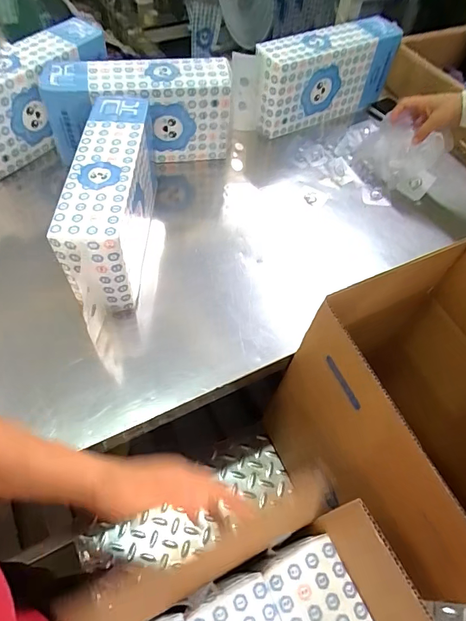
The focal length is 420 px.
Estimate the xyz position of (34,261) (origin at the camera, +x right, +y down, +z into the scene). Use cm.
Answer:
(-42.6, -10.4, 89.6)

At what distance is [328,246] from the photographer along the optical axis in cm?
74.8

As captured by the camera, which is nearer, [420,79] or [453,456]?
[453,456]

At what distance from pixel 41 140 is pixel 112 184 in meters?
0.343

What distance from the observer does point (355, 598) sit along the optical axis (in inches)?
17.40

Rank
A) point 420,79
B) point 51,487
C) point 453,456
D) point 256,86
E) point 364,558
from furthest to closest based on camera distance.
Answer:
point 420,79
point 256,86
point 453,456
point 364,558
point 51,487

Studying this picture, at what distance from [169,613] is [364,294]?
1.395 feet

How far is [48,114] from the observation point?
0.751 m

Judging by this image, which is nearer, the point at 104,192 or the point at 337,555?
the point at 337,555

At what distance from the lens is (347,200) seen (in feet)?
2.709

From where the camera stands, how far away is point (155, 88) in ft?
2.311

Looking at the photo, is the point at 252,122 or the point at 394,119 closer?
the point at 394,119

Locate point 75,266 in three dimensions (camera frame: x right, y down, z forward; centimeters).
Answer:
(-20.8, -5.8, 55.1)

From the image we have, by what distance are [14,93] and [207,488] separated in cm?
69.5

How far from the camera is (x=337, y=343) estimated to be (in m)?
0.504

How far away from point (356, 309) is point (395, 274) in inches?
2.69

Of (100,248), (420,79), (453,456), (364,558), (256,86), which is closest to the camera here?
(364,558)

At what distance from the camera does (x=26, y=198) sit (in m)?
0.814

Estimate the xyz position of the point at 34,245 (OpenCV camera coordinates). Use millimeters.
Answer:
(-420, -137, 883)

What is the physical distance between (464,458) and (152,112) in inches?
32.83

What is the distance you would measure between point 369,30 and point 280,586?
1.029 meters

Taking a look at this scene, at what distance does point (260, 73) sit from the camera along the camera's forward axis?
32.74 inches

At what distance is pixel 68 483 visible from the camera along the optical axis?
350mm
